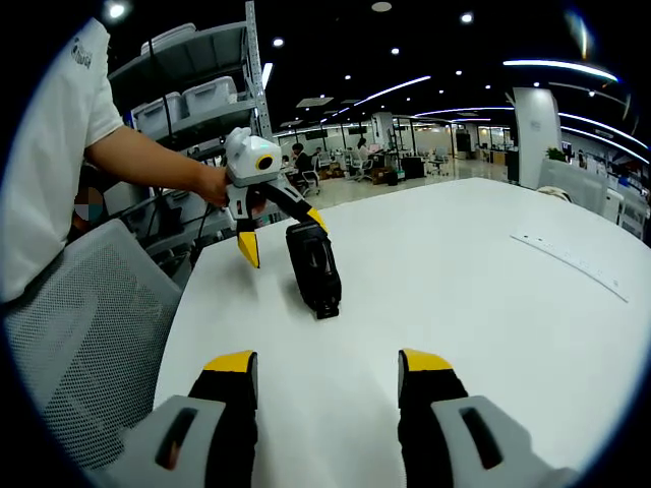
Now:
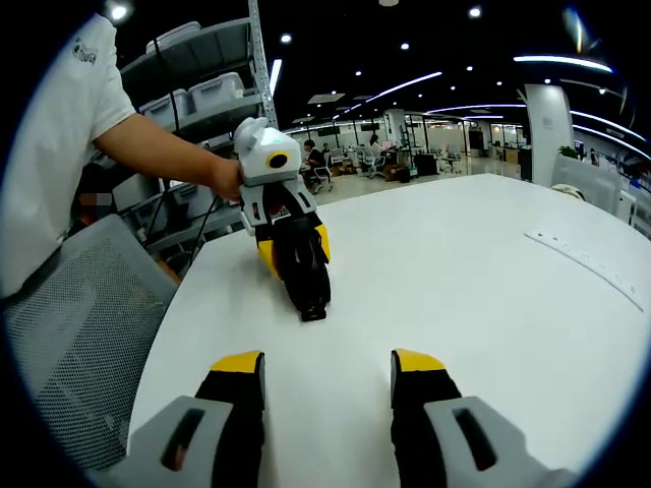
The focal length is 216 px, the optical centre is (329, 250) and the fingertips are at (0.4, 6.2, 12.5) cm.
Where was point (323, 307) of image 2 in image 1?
[336, 305]
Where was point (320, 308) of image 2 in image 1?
[334, 307]
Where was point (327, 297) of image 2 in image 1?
[338, 297]
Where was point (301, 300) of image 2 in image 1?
[314, 300]
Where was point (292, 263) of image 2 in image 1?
[307, 267]
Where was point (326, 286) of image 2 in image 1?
[337, 287]
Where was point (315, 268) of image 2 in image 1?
[328, 272]
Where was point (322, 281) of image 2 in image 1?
[334, 282]
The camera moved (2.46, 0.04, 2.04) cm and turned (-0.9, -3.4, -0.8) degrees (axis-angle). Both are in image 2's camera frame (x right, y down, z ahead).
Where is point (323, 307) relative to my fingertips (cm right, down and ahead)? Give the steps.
In image 1: (336, 305)
Lens distortion: small
Without the rotation = (336, 305) rotated by (0.9, 3.4, 0.8) degrees = (348, 302)
Parallax in x = 348 - 323 = 25 px
Pixels from centre = 348 - 329 = 19 px
Depth = (focal length · move right - pixels from centre · move ahead) / parallax = (216 · 2.46 - 19 · 2.04) / 25 = (531.36 - 38.76) / 25 = 492.6 / 25 = 19.7 cm
Right of the camera = (x - centre x) · depth / focal length = (323 - 329) · 19.7 / 216 = -0.5 cm
Down from the camera = (y - centre y) · depth / focal length = (307 - 250) · 19.7 / 216 = 5.2 cm
Offset = (right, down, depth) - fingertips = (-0.5, 5.2, 19.7) - (0.4, 6.2, 12.5) = (-0.9, -1.0, 7.2) cm
Between the fingers? no
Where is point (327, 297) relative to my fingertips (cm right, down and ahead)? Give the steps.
In image 1: (338, 297)
Lens distortion: small
Without the rotation = (338, 297) rotated by (0.9, 3.4, 0.8) degrees = (350, 294)
Parallax in x = 350 - 327 = 23 px
Pixels from centre = 350 - 329 = 21 px
Depth = (focal length · move right - pixels from centre · move ahead) / parallax = (216 · 2.46 - 21 · 2.04) / 23 = (531.36 - 42.84) / 23 = 488.52 / 23 = 21.2 cm
Right of the camera = (x - centre x) · depth / focal length = (327 - 329) · 21.2 / 216 = -0.2 cm
Down from the camera = (y - centre y) · depth / focal length = (297 - 250) · 21.2 / 216 = 4.6 cm
Offset = (right, down, depth) - fingertips = (-0.2, 4.6, 21.2) - (0.4, 6.2, 12.5) = (-0.6, -1.6, 8.7) cm
Between the fingers? no
